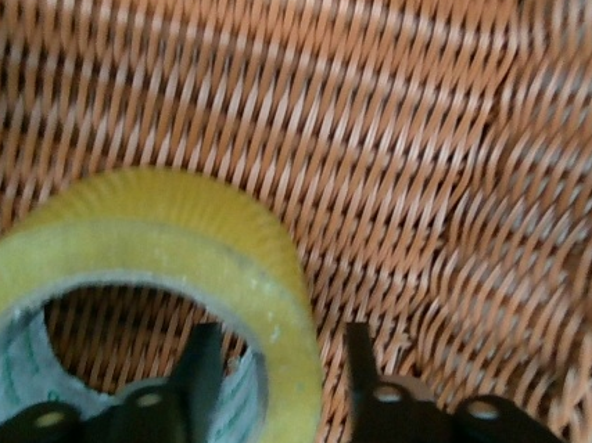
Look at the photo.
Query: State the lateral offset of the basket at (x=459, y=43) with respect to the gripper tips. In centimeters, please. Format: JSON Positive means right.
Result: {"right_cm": 5.7}
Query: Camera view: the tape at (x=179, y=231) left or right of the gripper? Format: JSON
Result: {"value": "left"}
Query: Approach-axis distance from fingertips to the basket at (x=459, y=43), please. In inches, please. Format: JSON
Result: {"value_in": 0.8}
